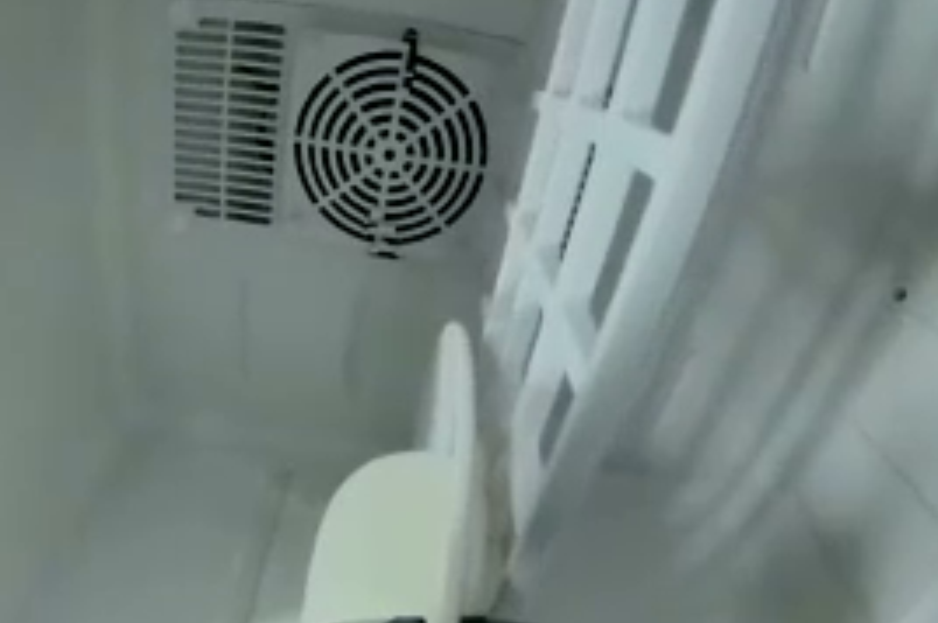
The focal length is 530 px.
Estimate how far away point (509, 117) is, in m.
0.197
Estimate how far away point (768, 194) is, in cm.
22.4
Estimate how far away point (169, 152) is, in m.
0.211
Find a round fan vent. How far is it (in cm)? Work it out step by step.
Location: (386, 148)
Endpoints: (322, 76), (460, 215)
Apparent span = sqrt((460 - 322)**2 + (215 - 76)**2) = 196 px
Actual span ~ 7.9 cm
Depth = focal length * actual span / apparent span = 530 * 7.9 / 196 = 21.4 cm
